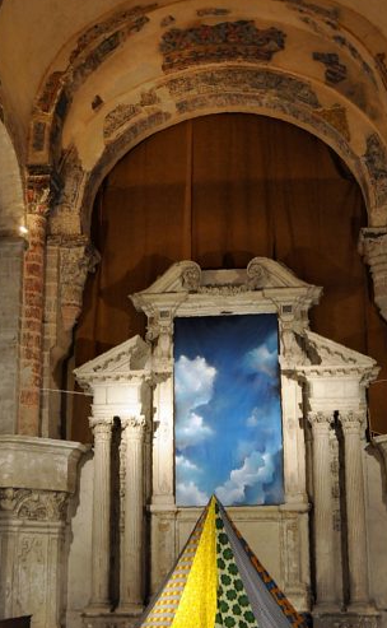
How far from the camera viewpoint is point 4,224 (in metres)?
14.2

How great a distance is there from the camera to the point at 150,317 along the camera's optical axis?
49.8 feet

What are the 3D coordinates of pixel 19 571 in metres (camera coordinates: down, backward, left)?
(3.15, -13.27, 2.13)

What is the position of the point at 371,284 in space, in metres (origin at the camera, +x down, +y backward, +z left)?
(-0.42, -15.22, -2.54)

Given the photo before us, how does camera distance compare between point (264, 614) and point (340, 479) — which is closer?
point (264, 614)

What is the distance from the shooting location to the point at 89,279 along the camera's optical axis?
1577 centimetres

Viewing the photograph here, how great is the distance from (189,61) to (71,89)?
6.60ft

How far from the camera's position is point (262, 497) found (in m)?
14.3

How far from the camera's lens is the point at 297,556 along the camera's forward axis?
13.9 meters

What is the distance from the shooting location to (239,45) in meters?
15.5

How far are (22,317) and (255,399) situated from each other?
3.34 metres

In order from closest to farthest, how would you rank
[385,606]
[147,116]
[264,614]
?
1. [264,614]
2. [385,606]
3. [147,116]

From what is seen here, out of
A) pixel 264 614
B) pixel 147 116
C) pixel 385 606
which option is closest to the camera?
pixel 264 614

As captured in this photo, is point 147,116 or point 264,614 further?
point 147,116

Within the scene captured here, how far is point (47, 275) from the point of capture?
1500 cm

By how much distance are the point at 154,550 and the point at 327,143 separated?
6.49m

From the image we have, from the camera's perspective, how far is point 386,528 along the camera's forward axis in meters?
14.1

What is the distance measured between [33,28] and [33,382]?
181 inches

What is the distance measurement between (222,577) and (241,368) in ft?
15.2

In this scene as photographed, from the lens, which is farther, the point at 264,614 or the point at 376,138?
the point at 376,138

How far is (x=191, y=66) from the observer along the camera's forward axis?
1574cm

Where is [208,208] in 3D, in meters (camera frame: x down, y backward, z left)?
(-1.58, -15.90, -0.22)

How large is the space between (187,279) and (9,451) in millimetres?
3623
